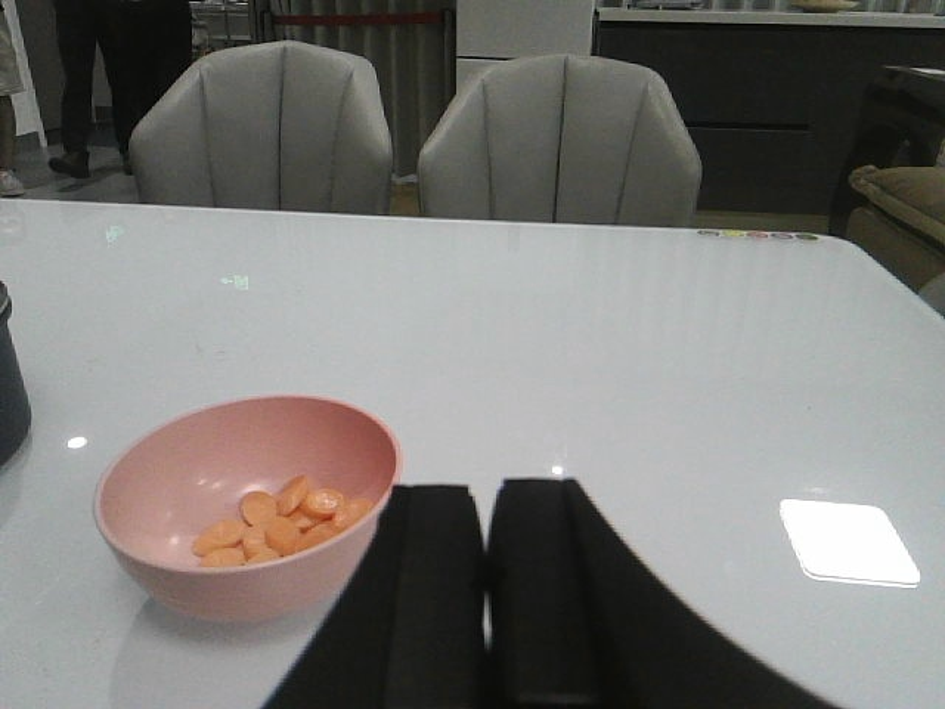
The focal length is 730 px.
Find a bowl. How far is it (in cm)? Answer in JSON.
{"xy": [185, 476], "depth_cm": 37.1}
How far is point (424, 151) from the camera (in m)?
1.214
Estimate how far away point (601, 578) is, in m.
0.089
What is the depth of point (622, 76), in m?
1.227
